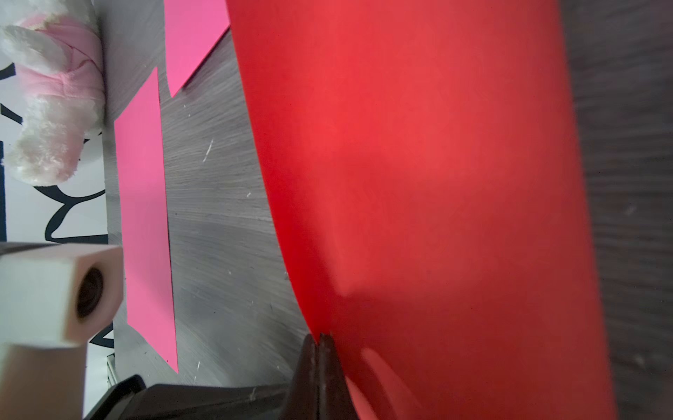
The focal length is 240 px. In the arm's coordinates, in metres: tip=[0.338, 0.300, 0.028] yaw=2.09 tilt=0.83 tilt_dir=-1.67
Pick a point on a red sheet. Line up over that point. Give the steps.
Red sheet: pixel (410, 105)
Spot straight below the gripper: (339, 337)
Gap right in the picture ≈ 0.033 m
Gap up in the picture ≈ 0.081 m
Picture right, in the arm's axes = (cos(yaw), sin(yaw)) = (cos(2.09), sin(2.09)) = (-0.496, 0.868)
Picture up, in the arm's axes = (-sin(yaw), cos(yaw)) = (-0.868, -0.496)
Move = gap right × picture right + gap up × picture up = 0.033 × (-0.496, 0.868) + 0.081 × (-0.868, -0.496) = (-0.087, -0.012) m
Goal = tip + move = (0.338, 0.300) + (-0.087, -0.012) = (0.251, 0.288) m
Length of the move = √((-0.087)² + (-0.012)²) = 0.088 m
Lined up before the move (within 0.02 m)? 0.088 ≥ 0.02, so no
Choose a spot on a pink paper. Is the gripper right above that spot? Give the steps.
Pink paper: pixel (138, 140)
Spot straight below the gripper: (339, 337)
Gap right in the picture ≈ -0.296 m
Gap up in the picture ≈ 0.125 m
Picture right, in the arm's axes = (cos(yaw), sin(yaw)) = (cos(2.09), sin(2.09)) = (-0.496, 0.868)
Picture up, in the arm's axes = (-sin(yaw), cos(yaw)) = (-0.868, -0.496)
Move = gap right × picture right + gap up × picture up = -0.296 × (-0.496, 0.868) + 0.125 × (-0.868, -0.496) = (0.038, -0.319) m
Goal = tip + move = (0.338, 0.300) + (0.038, -0.319) = (0.376, -0.019) m
Length of the move = √(0.038² + (-0.319)²) = 0.321 m
Lined up (within 0.02 m)? 0.321 ≥ 0.02, so no
